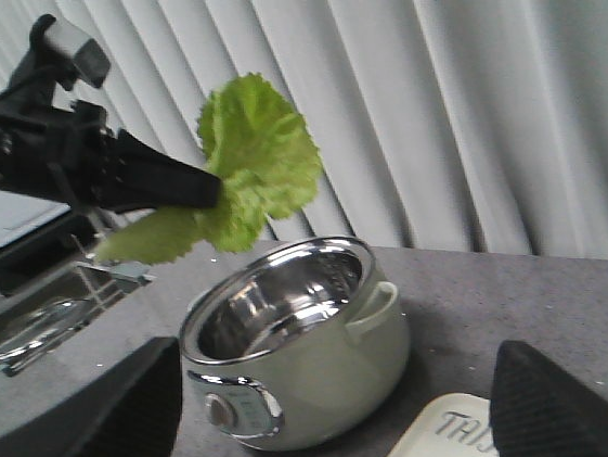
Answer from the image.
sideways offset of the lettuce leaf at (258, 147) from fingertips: Left: 58 millimeters.
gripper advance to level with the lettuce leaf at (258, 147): 299 millimeters.
